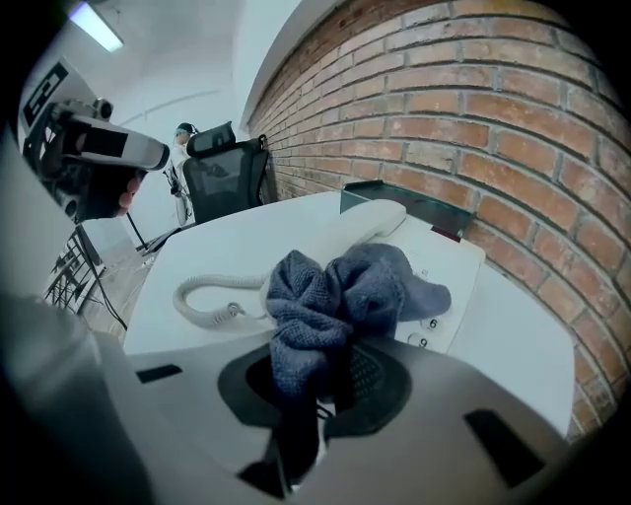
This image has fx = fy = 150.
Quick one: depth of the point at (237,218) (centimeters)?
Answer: 40.4
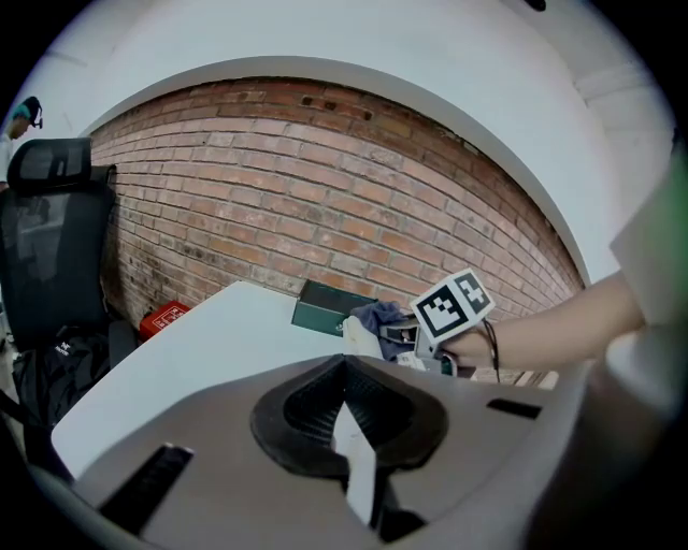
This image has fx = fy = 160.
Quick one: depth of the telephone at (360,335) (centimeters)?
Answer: 30.8
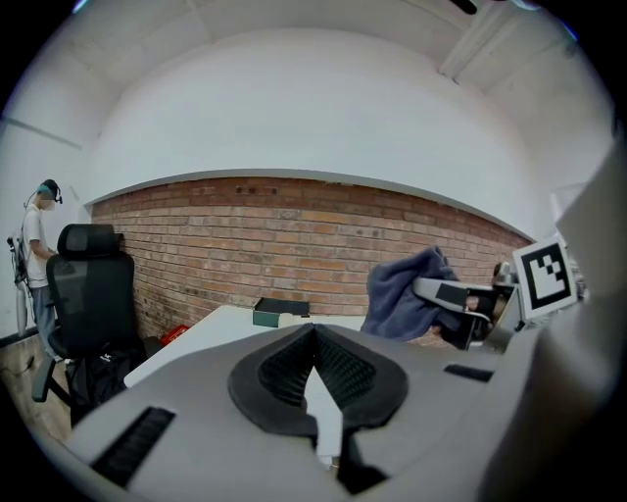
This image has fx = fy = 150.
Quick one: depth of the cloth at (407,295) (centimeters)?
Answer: 18.1
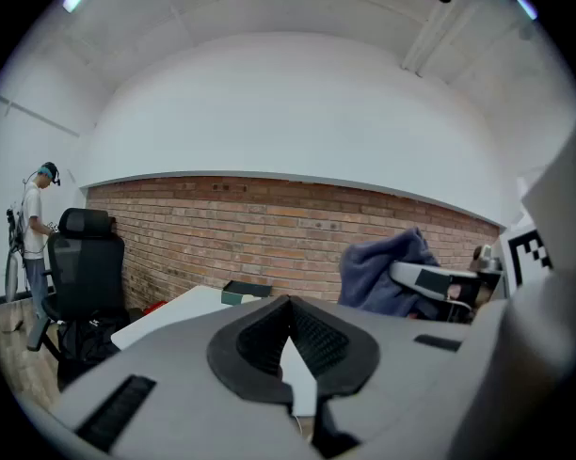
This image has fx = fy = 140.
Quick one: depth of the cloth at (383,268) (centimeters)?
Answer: 16.0
